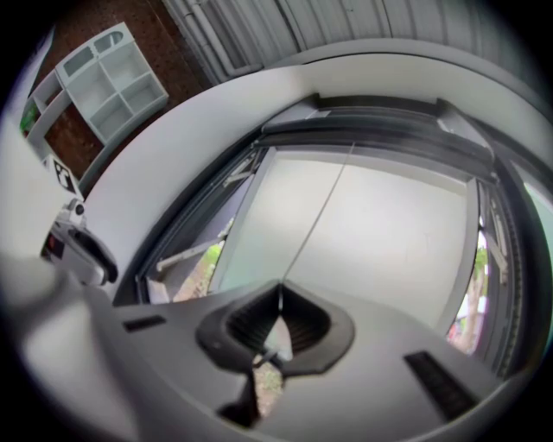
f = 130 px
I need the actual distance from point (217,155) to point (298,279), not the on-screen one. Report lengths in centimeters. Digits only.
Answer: 56.0
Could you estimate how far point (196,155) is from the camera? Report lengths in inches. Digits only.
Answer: 16.3
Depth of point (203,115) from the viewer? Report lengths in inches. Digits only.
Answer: 14.6
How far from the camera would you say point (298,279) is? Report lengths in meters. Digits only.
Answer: 0.383
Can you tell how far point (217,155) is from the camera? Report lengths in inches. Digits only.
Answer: 18.9
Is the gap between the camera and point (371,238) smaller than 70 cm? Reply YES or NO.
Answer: YES
